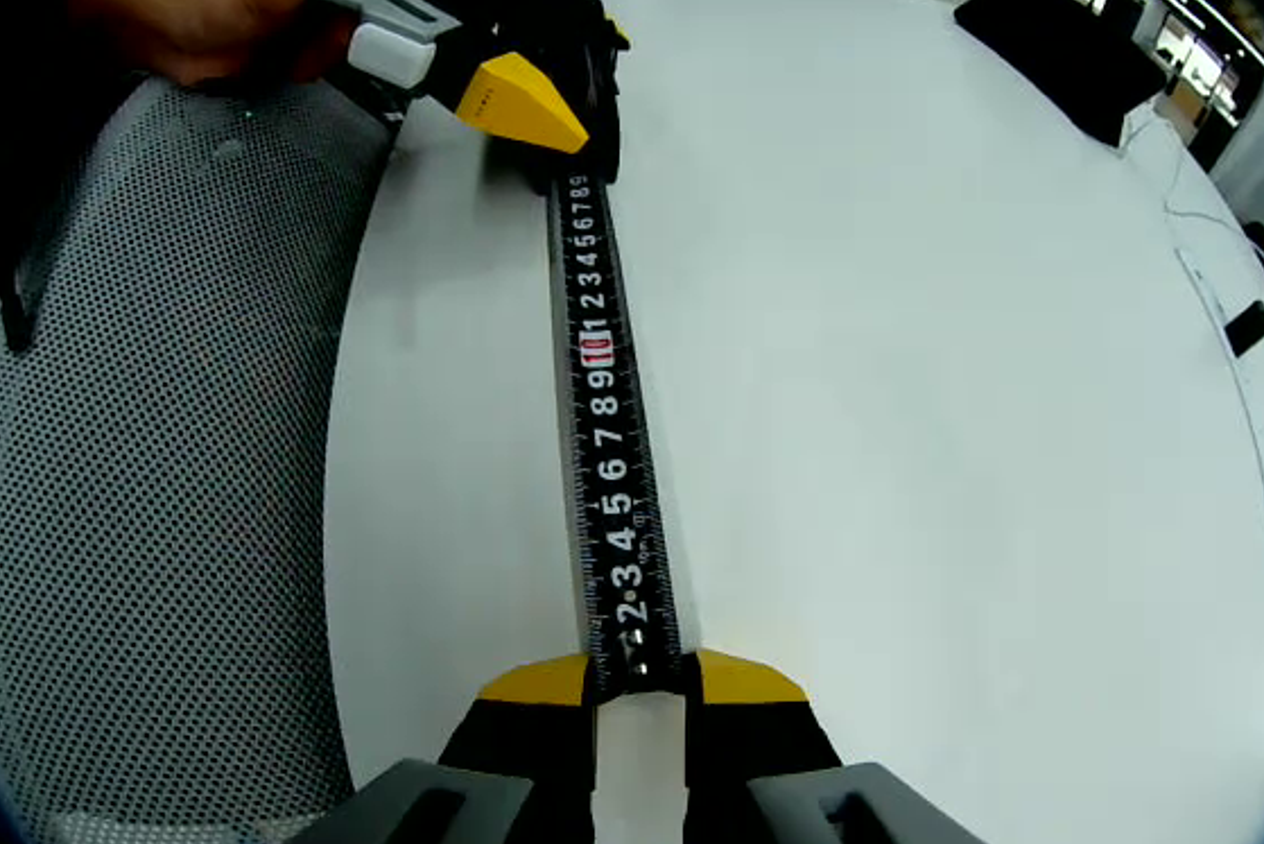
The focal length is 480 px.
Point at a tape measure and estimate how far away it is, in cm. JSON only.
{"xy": [634, 650], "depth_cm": 10.6}
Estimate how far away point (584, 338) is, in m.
0.14
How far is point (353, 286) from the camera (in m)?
0.18
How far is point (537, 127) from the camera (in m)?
0.15
